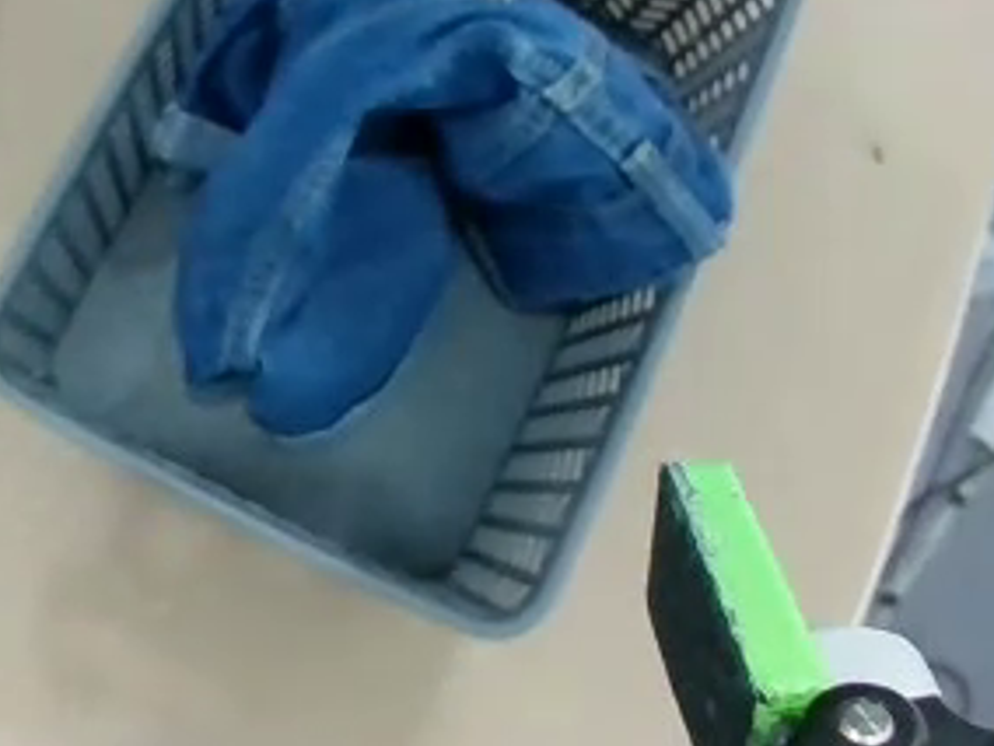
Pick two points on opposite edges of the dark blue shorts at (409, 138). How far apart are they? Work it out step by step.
Actual span ≈ 17.5 cm
Edges: (177, 237), (625, 46)
Apparent span = √((625 − 177)² + (237 − 46)²) = 487 px
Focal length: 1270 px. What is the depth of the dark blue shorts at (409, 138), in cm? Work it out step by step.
Depth = focal length × actual span / apparent span = 1270 × 17.5 / 487 = 45.6 cm
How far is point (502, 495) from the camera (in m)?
0.536
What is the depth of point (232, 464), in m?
0.539
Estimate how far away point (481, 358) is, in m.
0.564
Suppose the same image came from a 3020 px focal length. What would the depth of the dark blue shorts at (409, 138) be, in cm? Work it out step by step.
Depth = focal length × actual span / apparent span = 3020 × 17.5 / 487 = 108.5 cm
